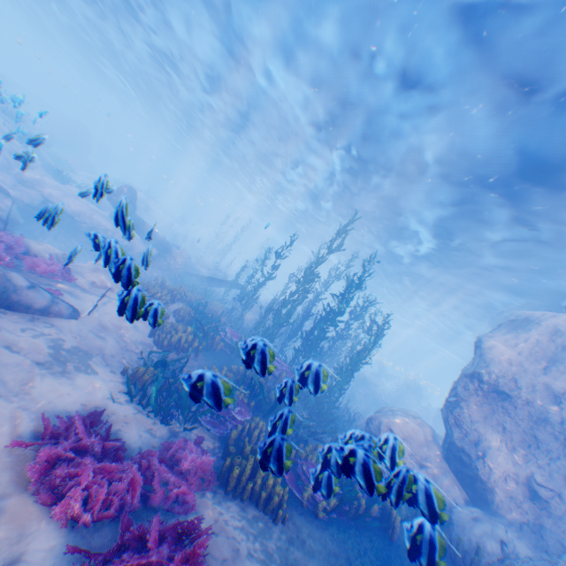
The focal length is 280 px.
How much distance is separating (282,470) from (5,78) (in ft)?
184

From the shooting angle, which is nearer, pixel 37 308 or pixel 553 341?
pixel 37 308

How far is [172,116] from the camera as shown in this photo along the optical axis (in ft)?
109

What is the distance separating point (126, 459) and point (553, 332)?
1457 cm

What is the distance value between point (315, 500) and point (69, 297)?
344 inches

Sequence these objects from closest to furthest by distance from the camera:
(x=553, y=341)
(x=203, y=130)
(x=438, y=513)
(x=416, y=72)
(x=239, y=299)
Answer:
(x=438, y=513), (x=416, y=72), (x=553, y=341), (x=239, y=299), (x=203, y=130)

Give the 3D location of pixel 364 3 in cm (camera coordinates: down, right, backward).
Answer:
(-863, 253, -875)

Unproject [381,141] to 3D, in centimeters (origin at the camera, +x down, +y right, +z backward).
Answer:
(-682, 477, -1369)

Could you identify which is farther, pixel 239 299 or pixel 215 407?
pixel 239 299

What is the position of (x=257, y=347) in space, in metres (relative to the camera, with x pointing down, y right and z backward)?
(0.87, -0.34, -3.84)

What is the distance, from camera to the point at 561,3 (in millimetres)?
6137

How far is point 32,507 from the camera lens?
141 inches

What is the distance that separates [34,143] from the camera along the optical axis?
23.8ft

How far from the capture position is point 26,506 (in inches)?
140

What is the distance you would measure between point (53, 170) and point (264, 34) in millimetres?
19155

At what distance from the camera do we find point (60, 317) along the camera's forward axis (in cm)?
752

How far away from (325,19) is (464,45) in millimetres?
4970

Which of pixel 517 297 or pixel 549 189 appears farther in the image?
pixel 517 297

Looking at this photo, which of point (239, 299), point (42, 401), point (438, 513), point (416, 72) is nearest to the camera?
point (438, 513)

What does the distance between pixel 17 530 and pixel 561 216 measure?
16.5 meters

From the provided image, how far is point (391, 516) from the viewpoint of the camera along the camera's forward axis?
6.66 m

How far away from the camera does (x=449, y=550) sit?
6.97m

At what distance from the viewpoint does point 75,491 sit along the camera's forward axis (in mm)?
3709
